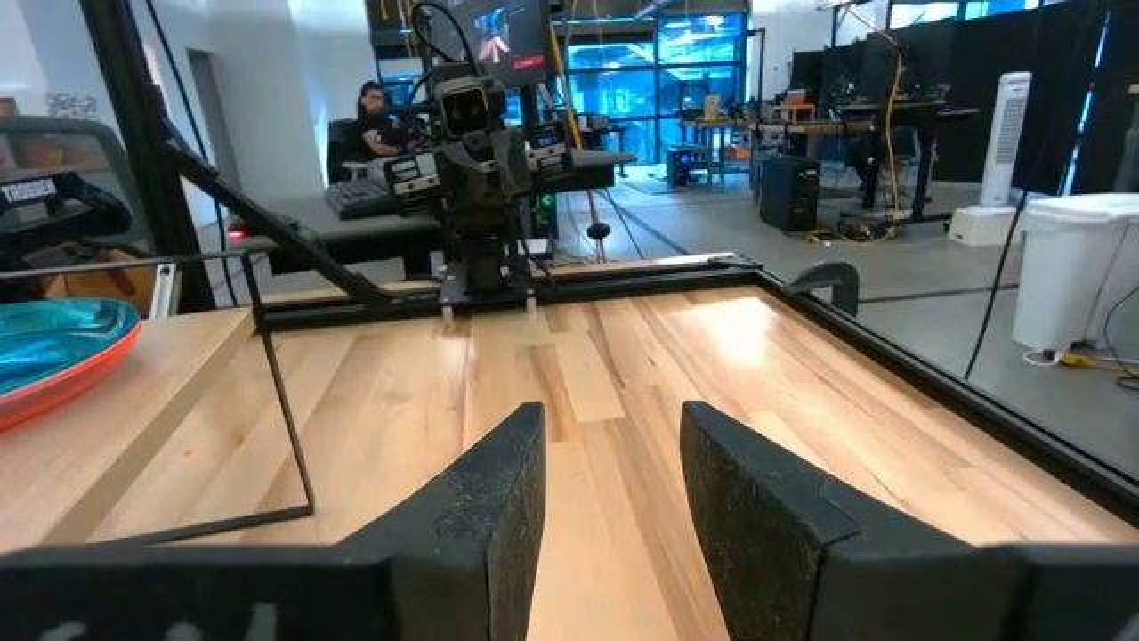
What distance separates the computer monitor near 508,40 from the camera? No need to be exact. 115 centimeters
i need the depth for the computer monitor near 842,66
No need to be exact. 507 centimeters
